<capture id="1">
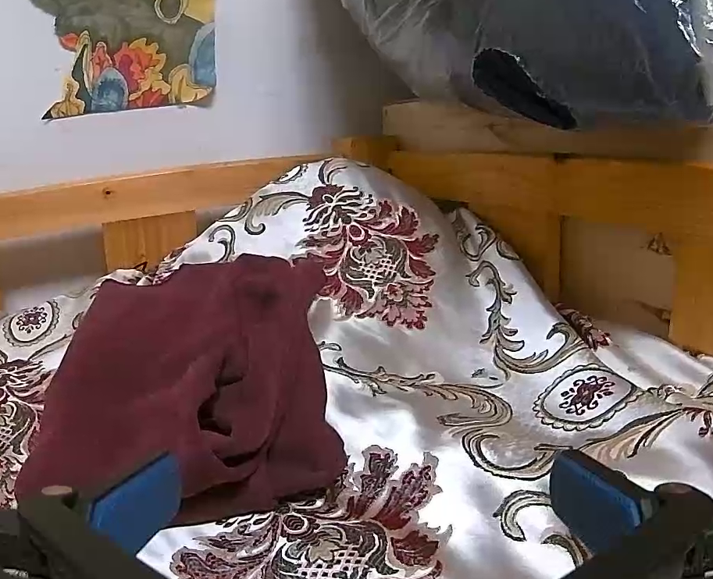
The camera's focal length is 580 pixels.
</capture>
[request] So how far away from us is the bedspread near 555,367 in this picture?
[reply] 39.1 cm
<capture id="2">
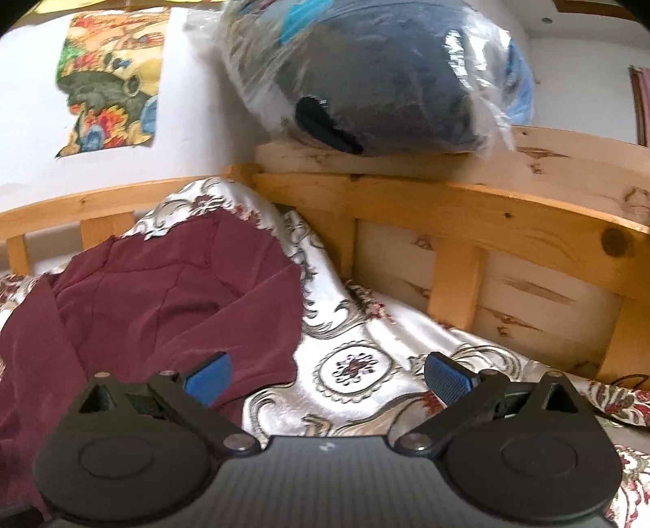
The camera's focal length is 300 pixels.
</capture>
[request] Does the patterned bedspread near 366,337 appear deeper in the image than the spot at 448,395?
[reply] yes
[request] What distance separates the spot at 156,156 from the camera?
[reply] 53.3 cm
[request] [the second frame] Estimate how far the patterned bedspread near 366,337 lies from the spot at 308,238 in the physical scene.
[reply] 19.6 cm
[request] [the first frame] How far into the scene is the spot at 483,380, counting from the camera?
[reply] 43.0 cm
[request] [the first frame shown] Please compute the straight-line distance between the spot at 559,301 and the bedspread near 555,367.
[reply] 15.9 cm
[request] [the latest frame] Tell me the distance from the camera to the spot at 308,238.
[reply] 41.0 cm
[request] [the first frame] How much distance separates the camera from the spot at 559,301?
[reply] 53.4 cm
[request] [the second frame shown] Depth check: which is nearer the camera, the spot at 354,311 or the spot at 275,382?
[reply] the spot at 275,382
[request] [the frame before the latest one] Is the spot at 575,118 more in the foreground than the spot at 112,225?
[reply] yes
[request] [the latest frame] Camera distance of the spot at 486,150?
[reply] 18.8 cm
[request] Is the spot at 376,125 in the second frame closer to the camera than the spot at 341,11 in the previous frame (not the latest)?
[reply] yes
